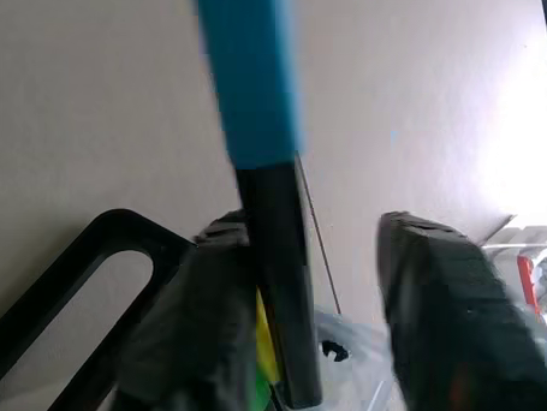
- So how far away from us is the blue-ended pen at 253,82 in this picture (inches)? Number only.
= 2.2
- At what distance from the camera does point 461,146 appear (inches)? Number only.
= 13.6
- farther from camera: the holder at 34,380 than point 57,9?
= No.
